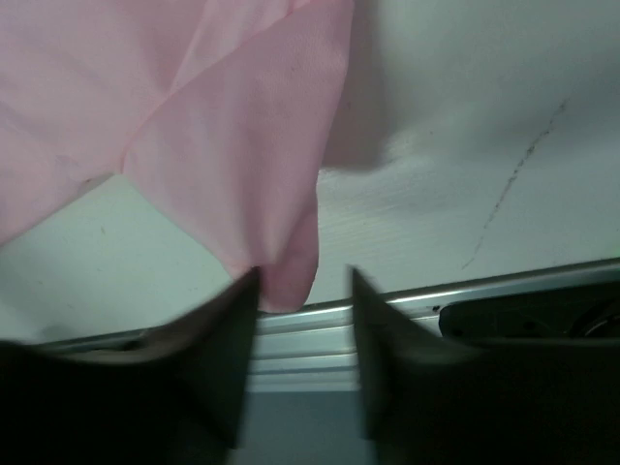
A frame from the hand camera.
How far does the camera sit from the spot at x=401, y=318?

94 millimetres

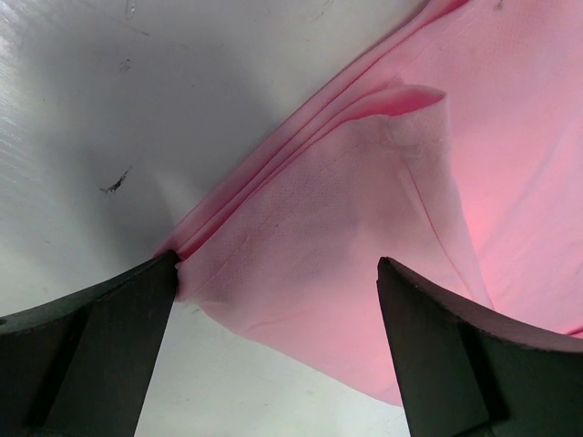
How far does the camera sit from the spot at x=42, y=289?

141 millimetres

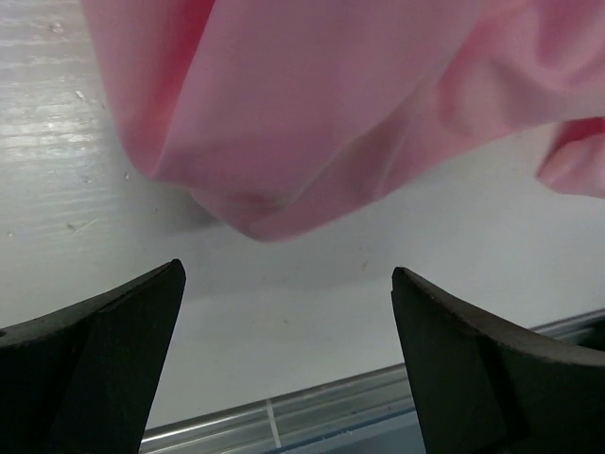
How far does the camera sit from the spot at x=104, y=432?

92 millimetres

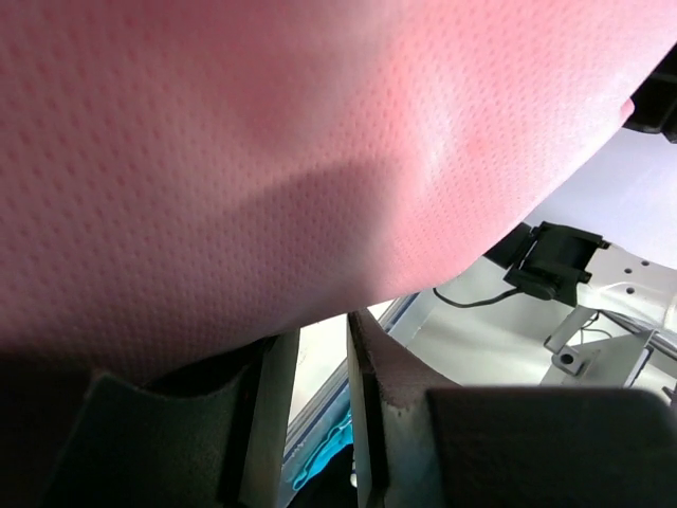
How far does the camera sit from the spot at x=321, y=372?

295 millimetres

